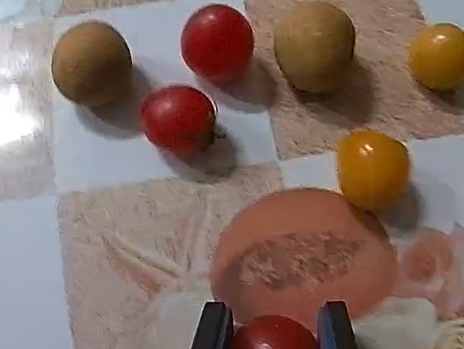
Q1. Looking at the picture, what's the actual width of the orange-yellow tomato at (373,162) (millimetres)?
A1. 20 millimeters

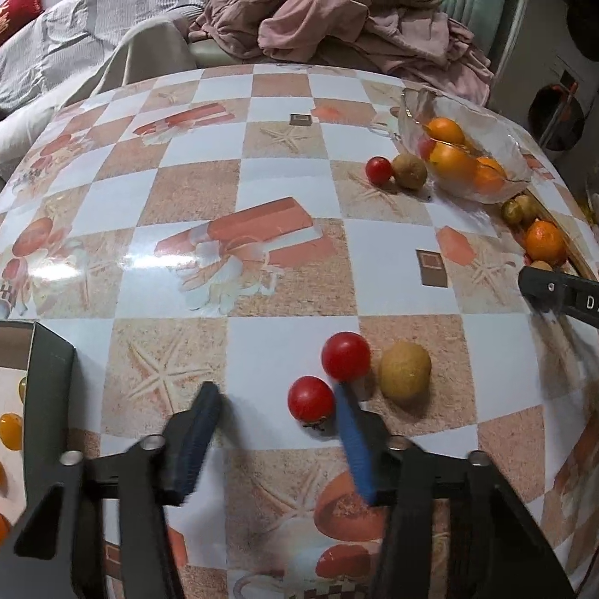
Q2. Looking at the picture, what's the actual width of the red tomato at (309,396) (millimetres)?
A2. 19 millimeters

